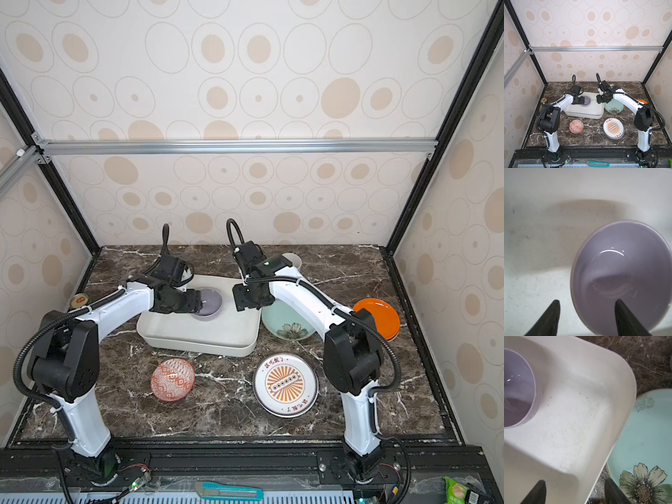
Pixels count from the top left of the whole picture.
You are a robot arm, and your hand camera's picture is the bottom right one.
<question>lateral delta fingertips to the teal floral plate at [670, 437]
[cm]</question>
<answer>17.2 right</answer>
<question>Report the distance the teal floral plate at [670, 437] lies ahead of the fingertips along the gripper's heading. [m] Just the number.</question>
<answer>0.097</answer>
